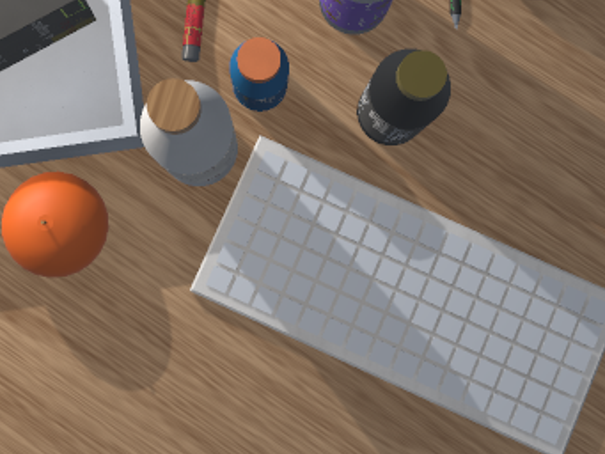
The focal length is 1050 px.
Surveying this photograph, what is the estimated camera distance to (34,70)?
80.8cm

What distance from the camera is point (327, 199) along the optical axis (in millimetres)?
799

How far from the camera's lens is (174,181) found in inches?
31.97

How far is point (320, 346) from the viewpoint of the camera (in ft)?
2.62

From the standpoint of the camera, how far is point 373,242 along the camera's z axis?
0.80m

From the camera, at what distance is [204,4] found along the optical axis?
809 mm
